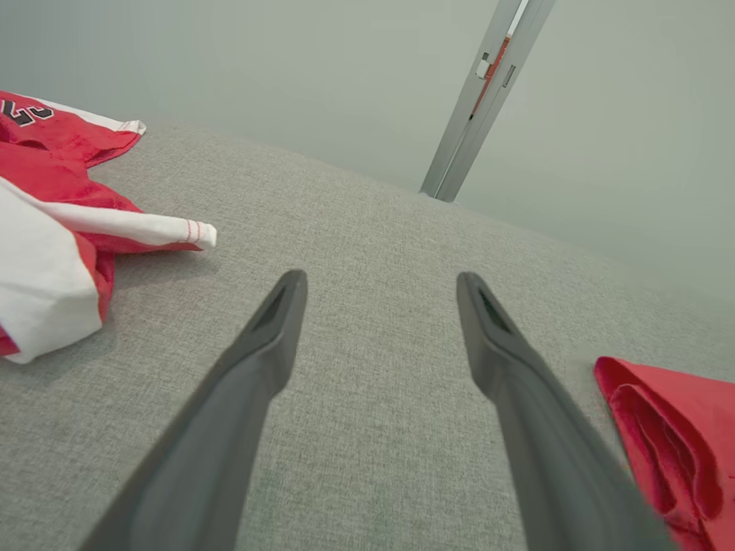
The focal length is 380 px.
Between the surface at (66, 383) and the surface at (146, 73), the more distant from the lens is the surface at (146, 73).
Between the surface at (251, 270) and the surface at (726, 198), the more distant from the lens is the surface at (726, 198).
Between the surface at (296, 466) and the surface at (436, 326), the more distant from the lens is the surface at (436, 326).
The camera's distance to the surface at (552, 82) comes out to 0.60 metres.
